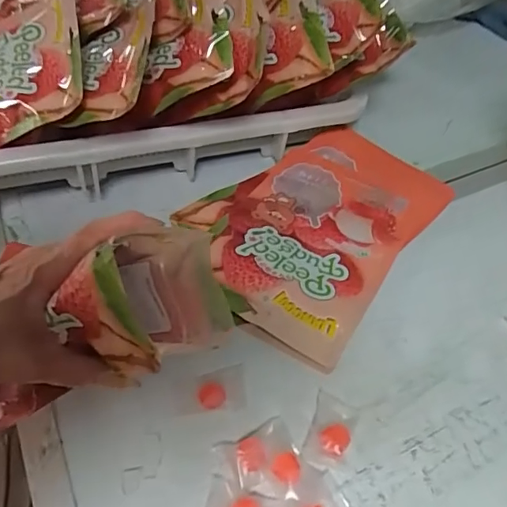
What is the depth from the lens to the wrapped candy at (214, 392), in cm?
38.0
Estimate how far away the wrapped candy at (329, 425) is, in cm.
36.6
